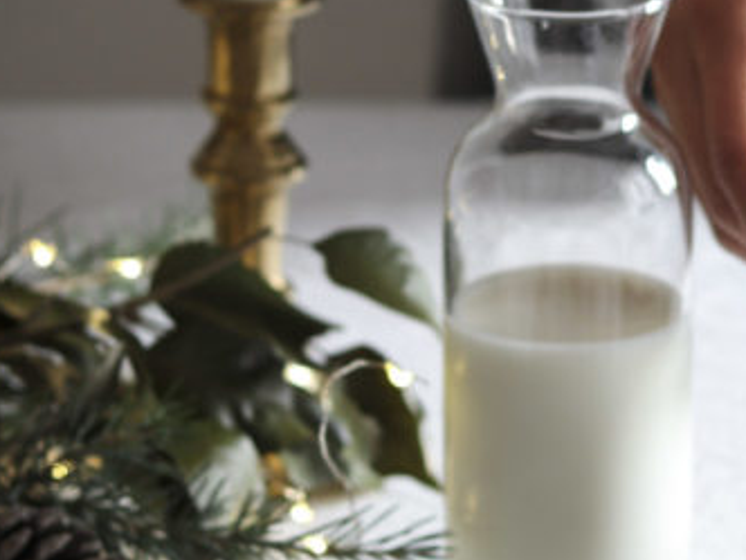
Q1. Depth to the brass candlestick, please. (Unit: cm)
A1. 98.5 centimetres

Q2. Depth to the glass carafe, please. (Unit: cm)
A2. 90.8 centimetres

Q3. Depth to the spot at pixel x=349, y=408, please. (Unit: cm)
A3. 95.2 centimetres

Q4. Depth to the spot at pixel x=587, y=549, please. (Unit: cm)
A4. 91.2 centimetres

Q5. Depth to the spot at pixel x=610, y=446, please. (Unit: cm)
A5. 90.7 centimetres

Q6. Depth to the spot at pixel x=560, y=172, please. (Unit: cm)
A6. 91.1 centimetres

Q7. Estimate the true distance between the glass carafe near x=565, y=336 and the brass candlestick near x=250, y=113. (Unit: cm)
A7. 12.9 centimetres

